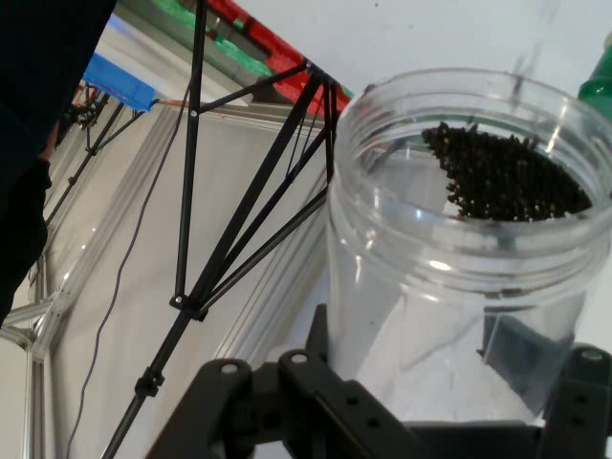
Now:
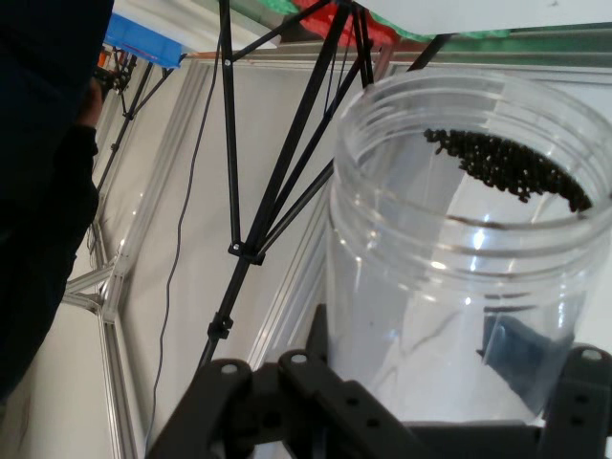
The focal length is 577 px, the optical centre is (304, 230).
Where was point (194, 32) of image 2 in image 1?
[169, 80]
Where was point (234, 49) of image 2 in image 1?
[203, 101]
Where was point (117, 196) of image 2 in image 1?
[68, 229]
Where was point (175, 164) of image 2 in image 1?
[132, 205]
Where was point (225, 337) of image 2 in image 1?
[153, 394]
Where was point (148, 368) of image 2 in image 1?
[71, 415]
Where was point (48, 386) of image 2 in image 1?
out of view
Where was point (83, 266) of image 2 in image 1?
[21, 298]
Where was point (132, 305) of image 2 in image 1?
[65, 346]
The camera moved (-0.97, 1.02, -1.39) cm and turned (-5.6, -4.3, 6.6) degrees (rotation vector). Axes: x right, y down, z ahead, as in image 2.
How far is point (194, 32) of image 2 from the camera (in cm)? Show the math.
In image 1: (169, 80)
Lens distortion: small
Corrected for the turn = (169, 80) rotated by (5.6, 4.3, -6.6) degrees = (191, 36)
Shift in y = 36 - 32 = 4 px, too small to triangulate
Depth by eye: about 172.8 cm
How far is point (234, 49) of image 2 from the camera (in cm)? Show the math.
In image 1: (203, 101)
Lens distortion: small
Corrected for the turn = (203, 101) rotated by (5.6, 4.3, -6.6) degrees = (227, 53)
Shift in x = 227 - 234 = -7 px, too small to triangulate
Depth by eye: about 151.9 cm
